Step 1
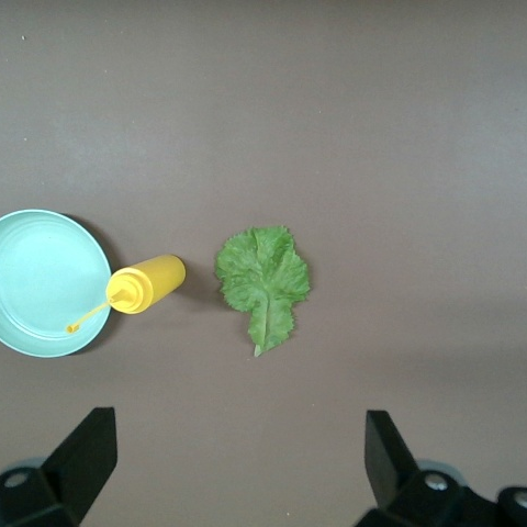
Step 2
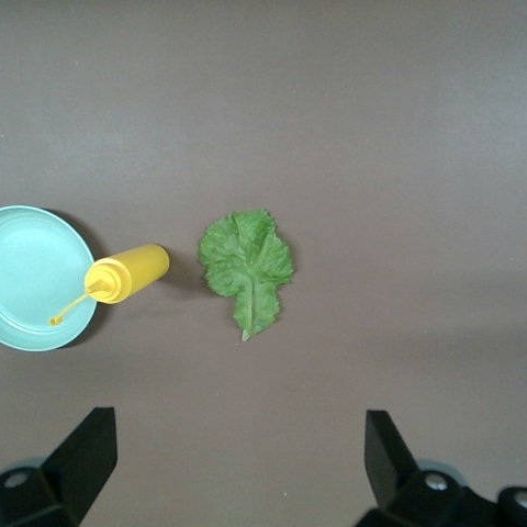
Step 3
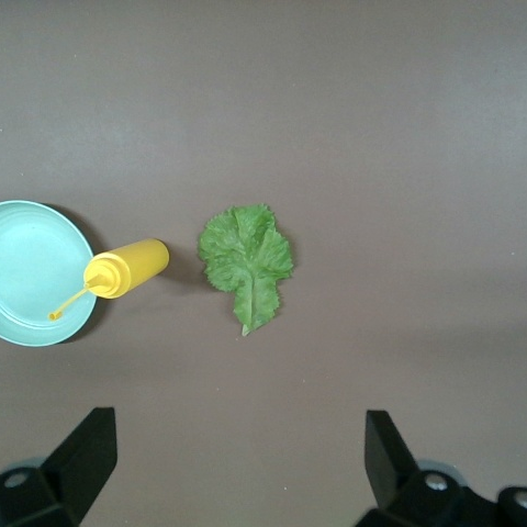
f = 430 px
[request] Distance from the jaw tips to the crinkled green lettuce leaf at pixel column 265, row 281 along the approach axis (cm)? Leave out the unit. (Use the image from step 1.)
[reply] 38.2
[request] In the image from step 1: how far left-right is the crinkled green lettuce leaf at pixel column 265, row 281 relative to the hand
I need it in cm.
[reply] right by 0.5
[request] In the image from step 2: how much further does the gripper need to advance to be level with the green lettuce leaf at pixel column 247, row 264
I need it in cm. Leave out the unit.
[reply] 38.6
